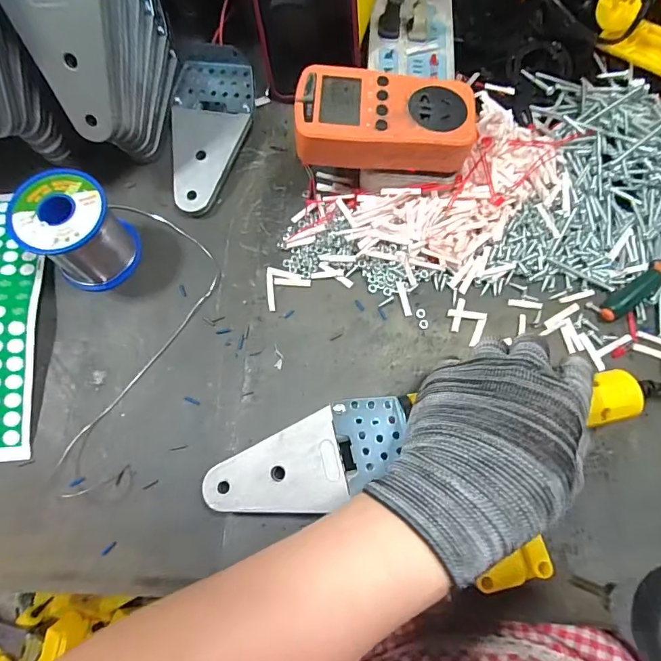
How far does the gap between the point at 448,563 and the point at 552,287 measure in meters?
0.238

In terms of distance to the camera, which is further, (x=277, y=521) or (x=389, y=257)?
(x=389, y=257)

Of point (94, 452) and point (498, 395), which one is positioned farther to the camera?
point (94, 452)

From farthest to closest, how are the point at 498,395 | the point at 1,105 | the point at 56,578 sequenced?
the point at 1,105, the point at 56,578, the point at 498,395

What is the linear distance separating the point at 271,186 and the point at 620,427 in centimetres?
32.8

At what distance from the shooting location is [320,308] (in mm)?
340

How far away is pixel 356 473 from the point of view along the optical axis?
10.85 inches

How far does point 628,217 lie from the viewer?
34.6 centimetres

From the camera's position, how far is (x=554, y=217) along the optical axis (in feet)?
1.146

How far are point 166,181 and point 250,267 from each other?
11.4 cm

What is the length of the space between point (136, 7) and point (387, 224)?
0.241m

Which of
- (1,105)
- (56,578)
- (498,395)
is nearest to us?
(498,395)

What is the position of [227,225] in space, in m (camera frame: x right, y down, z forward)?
(-0.086, -0.088, 0.364)

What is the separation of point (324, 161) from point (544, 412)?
8.87 inches

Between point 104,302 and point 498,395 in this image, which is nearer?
point 498,395

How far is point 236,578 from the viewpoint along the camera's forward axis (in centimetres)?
20.2

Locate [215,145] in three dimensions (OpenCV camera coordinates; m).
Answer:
(-0.098, -0.157, 0.369)

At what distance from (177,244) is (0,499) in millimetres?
220

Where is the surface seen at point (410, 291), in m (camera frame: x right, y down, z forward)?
(0.062, -0.030, 0.340)

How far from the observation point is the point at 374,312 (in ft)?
1.107

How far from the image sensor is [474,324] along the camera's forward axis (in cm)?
33.3

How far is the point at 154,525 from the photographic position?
0.294 m

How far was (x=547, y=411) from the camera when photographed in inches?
8.47
